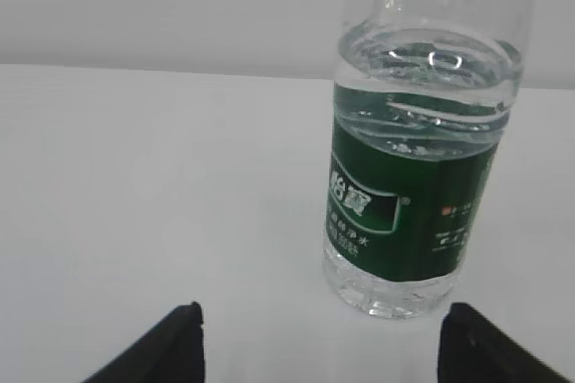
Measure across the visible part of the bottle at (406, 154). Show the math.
Physical size ~ 5.4 cm
Edges: (332, 147), (490, 162)
Size in pixels = sqrt((490 - 332)**2 + (162 - 147)**2) = 159 px
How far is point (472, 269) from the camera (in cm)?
22.9
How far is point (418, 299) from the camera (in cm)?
19.6
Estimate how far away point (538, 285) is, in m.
0.22
